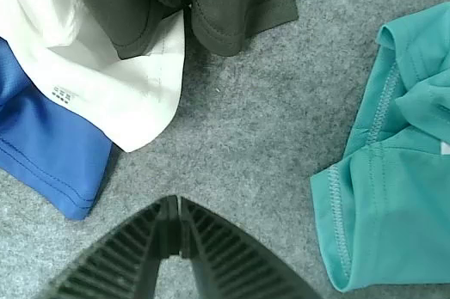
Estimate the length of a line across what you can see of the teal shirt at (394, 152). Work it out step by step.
Actual span ≈ 15.5 cm
Opposite edges: (394, 21), (394, 283)
Apparent span = 283 − 21 = 262 px
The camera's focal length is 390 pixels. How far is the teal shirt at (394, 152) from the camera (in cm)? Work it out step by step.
Distance = focal length × actual span / apparent span = 390 × 15.5 / 262 = 23.1 cm
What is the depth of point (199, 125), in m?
0.256
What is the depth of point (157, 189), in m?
0.258
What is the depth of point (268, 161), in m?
0.251
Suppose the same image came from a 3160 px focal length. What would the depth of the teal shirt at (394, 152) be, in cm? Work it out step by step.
Distance = focal length × actual span / apparent span = 3160 × 15.5 / 262 = 186.9 cm
